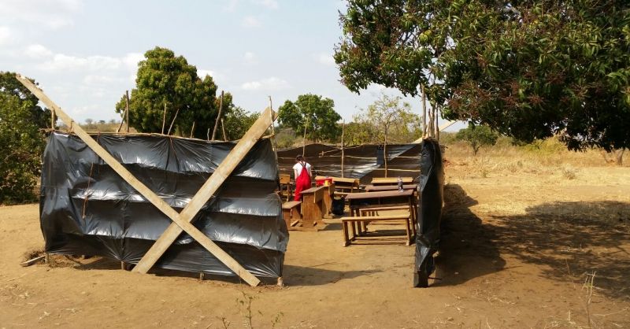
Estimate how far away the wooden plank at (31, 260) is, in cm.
773.0
